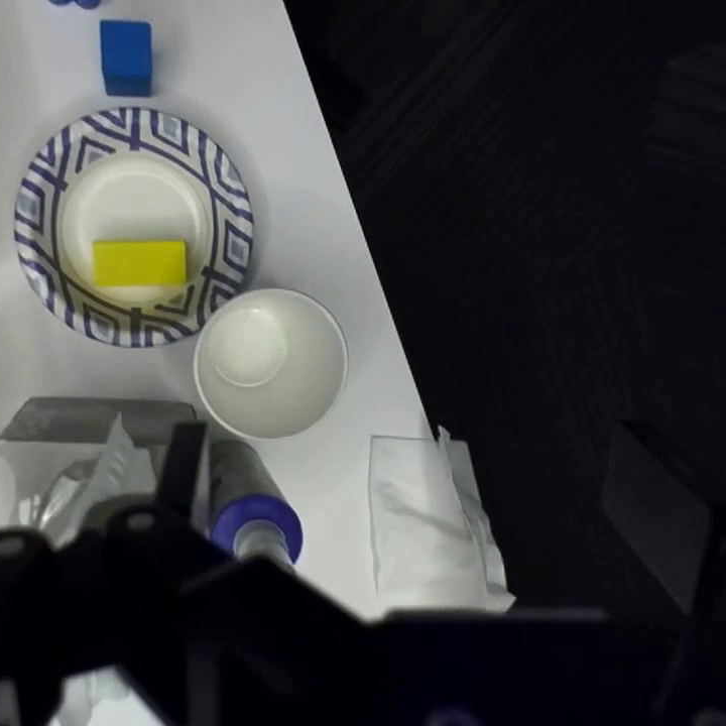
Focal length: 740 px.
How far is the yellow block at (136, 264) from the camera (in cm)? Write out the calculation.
Actual size ≈ 6.1 cm
Endpoints: (92, 264), (186, 264)
Size in the image = 186 - 92 = 94 px
Distance = focal length · actual size / size in the image = 740 · 6.1 / 94 = 48.0 cm
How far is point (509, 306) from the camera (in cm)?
140.9
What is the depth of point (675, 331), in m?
1.47
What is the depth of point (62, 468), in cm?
39.3
